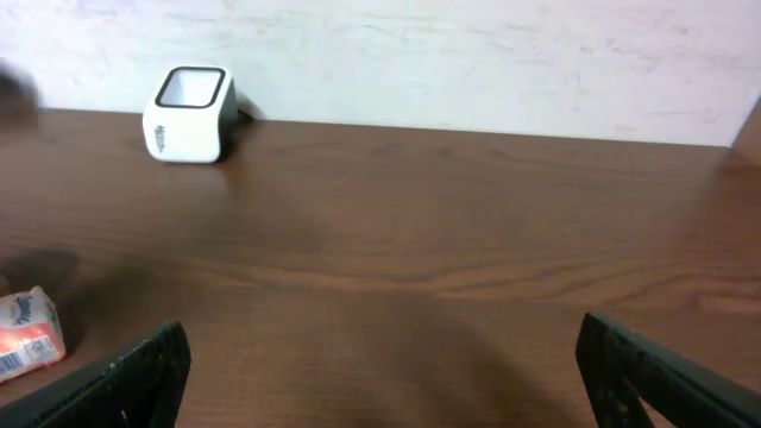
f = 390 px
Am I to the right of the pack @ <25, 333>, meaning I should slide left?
yes

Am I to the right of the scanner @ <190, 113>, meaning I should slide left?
yes

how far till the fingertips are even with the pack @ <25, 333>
Close to 4.3 in.

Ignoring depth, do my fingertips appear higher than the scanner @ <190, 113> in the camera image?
No.

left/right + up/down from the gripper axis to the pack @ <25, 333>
Move the gripper 8.5 in left and 3.7 in down.

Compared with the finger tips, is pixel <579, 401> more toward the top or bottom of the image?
Pixel <579, 401> is closer to the bottom edge than the finger tips.

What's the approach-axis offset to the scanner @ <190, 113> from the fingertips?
About 14.5 in along the axis.

